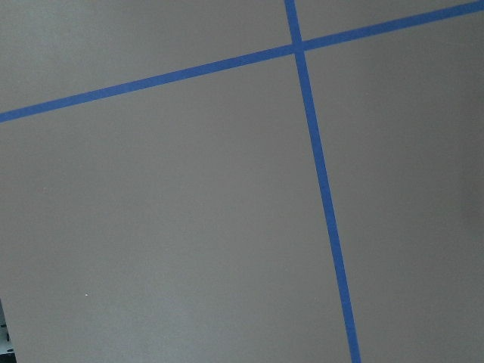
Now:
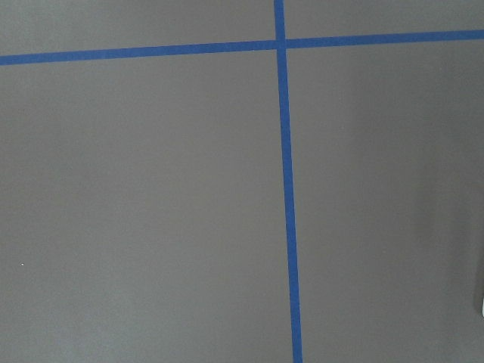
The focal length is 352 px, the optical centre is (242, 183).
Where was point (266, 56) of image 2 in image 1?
[285, 62]
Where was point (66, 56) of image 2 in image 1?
[92, 95]
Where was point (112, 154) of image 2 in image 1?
[149, 183]
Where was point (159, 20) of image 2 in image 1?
[173, 45]
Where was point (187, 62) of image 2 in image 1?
[206, 82]
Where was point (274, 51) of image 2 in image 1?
[292, 55]
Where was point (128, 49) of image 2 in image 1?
[148, 79]
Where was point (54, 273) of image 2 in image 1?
[116, 299]
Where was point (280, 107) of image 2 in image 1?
[306, 112]
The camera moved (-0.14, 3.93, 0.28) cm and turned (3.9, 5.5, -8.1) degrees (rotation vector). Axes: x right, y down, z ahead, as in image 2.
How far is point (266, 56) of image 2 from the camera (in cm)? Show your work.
Match in image 1: (285, 62)
Lens distortion: small
With the camera's turn undone = (285, 62) rotated by (-3.9, -5.5, 8.1) degrees = (265, 94)
Parallax in y = 94 - 56 = 38 px
Pixels from centre = 94 - 183 = -89 px
Depth = (focal length * move down - pixels from centre * move ahead) / parallax = (352 * 3.93 - (-89) * 0.28) / 38 = (1383.36 - (-24.92)) / 38 = 1408.28 / 38 = 37.1 cm
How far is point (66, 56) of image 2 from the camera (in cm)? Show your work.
Match in image 1: (92, 95)
Lens distortion: small
With the camera's turn undone = (92, 95) rotated by (-3.9, -5.5, 8.1) degrees = (66, 94)
Parallax in y = 94 - 56 = 38 px
Pixels from centre = 94 - 183 = -89 px
Depth = (focal length * move down - pixels from centre * move ahead) / parallax = (352 * 3.93 - (-89) * 0.28) / 38 = (1383.36 - (-24.92)) / 38 = 1408.28 / 38 = 37.1 cm
